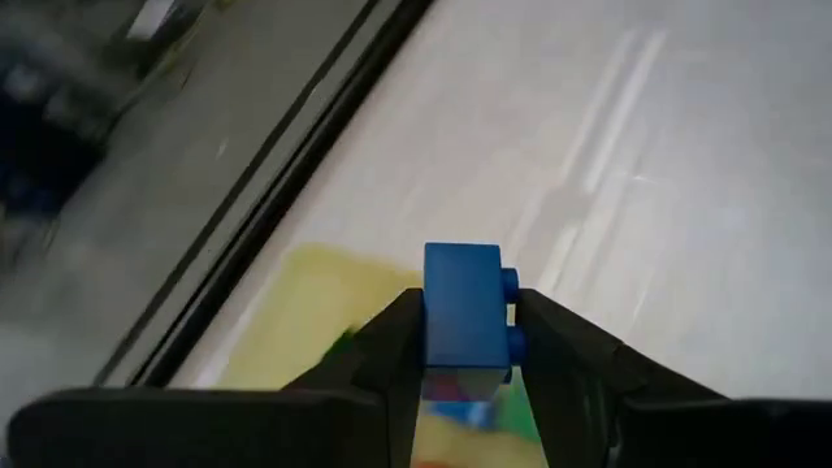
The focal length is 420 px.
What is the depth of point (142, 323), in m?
1.575
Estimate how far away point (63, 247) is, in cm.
199.2
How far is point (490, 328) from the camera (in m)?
0.095
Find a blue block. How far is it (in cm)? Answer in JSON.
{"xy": [469, 285], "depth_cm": 10.1}
